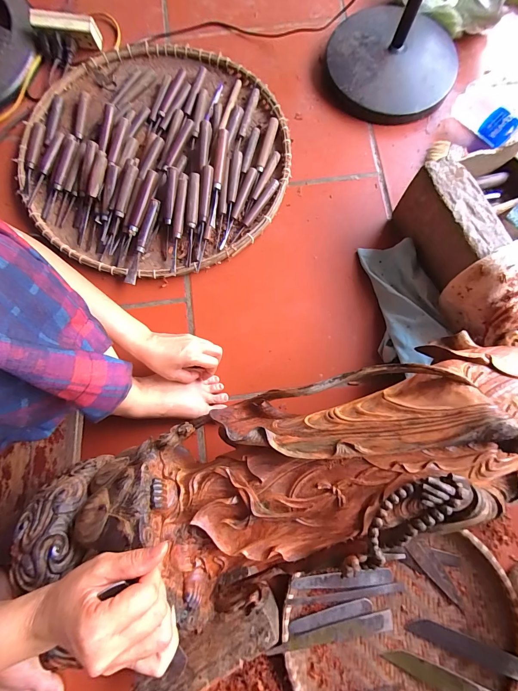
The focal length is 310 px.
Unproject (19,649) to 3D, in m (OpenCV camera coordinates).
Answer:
(-0.195, 0.248, 0.254)

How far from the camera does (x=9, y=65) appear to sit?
2.188ft

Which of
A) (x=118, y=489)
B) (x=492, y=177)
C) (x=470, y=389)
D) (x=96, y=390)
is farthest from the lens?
(x=492, y=177)

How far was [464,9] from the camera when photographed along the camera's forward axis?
64.7cm

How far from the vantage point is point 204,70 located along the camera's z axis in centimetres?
66.8

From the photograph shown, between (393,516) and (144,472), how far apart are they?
267mm

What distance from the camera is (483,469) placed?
1.002ft

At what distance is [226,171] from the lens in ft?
2.015

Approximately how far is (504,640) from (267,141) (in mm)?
932

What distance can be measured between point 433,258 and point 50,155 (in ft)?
2.496

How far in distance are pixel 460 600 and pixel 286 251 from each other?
636mm

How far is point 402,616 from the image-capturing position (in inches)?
18.72

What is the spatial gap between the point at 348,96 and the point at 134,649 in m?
0.899

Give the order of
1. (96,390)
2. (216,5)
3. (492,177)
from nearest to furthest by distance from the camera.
(96,390) → (492,177) → (216,5)

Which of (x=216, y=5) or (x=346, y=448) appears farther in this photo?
(x=216, y=5)

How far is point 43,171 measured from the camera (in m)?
0.618

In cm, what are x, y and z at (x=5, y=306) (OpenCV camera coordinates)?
(-14.4, -2.2, 17.8)

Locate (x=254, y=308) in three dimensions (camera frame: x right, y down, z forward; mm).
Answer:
(-8, -69, 579)

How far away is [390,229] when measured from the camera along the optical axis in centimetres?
60.2

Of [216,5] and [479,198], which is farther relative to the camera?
[216,5]

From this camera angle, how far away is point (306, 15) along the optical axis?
724mm

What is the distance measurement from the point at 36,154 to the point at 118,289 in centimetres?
34.9

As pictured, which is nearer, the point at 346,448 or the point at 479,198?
the point at 346,448
